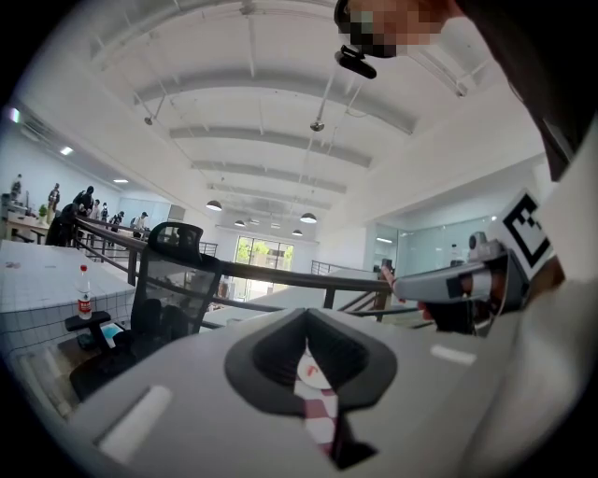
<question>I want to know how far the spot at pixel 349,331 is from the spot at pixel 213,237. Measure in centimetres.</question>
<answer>Approximately 630.5 cm.</answer>
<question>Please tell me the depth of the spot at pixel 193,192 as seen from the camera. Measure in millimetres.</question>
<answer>I'd estimate 4207 mm.</answer>
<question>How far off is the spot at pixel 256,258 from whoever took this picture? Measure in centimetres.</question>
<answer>Roughly 534.4 cm from the viewpoint.</answer>
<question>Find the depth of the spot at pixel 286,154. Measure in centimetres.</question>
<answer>The camera is 347.7 cm from the spot at pixel 286,154.</answer>
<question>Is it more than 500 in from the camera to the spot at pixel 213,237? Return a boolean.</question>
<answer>false</answer>
